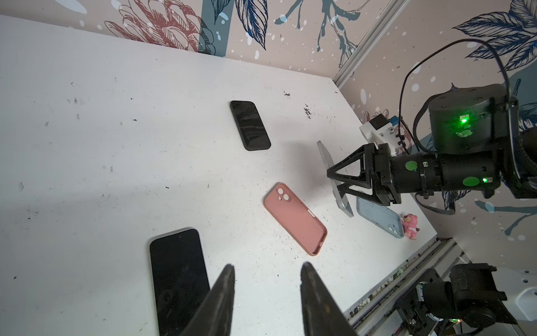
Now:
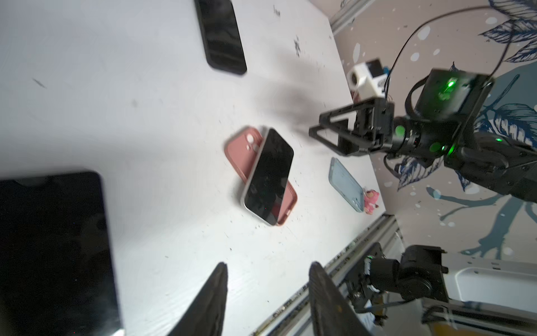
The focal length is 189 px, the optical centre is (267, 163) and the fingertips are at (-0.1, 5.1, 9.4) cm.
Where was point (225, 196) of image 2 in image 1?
[268, 236]
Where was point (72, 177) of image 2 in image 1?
[183, 233]
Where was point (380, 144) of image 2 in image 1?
[379, 181]
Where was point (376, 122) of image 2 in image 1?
[367, 163]
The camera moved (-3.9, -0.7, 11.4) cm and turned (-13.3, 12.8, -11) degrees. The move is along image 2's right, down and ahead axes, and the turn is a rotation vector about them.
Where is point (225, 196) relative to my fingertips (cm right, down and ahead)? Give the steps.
Same point in image 1: (268, 236)
Lens distortion: small, but non-square pixels can throw off triangulation
Estimated depth ≈ 26.0 cm
Right of the camera ≈ -5.8 cm
Down from the camera ≈ 4.2 cm
Offset = (right, down, depth) − fingertips = (-5.8, 4.2, 26.0) − (-0.1, 5.1, 9.4) = (-5.7, -0.9, 16.6) cm
Between the fingers? no
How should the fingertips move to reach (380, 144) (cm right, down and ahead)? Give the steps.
Same point in image 1: (379, 181)
Lens distortion: small
Without the rotation = (379, 181) rotated by (13.3, -12.8, 11) degrees = (327, 153)
Parallax in x = 327 − 380 = -53 px
Pixels from centre = 327 − 267 = 60 px
Depth = (focal length × move right − pixels from centre × move ahead) ÷ parallax = (189 × (-3.9) − 60 × 11.4) ÷ (-53) = (-737.1 − 684) ÷ (-53) = -1421.1 ÷ (-53) = 26.8 cm
Right of the camera = (x − centre x) × depth ÷ focal length = (380 − 267) × 26.8 ÷ 189 = 16.0 cm
Down from the camera = (y − centre y) × depth ÷ focal length = (144 − 163) × 26.8 ÷ 189 = -2.7 cm
Offset = (right, down, depth) − fingertips = (16.0, -2.7, 26.8) − (-0.1, 5.1, 9.4) = (16.1, -7.8, 17.4) cm
Between the fingers? no
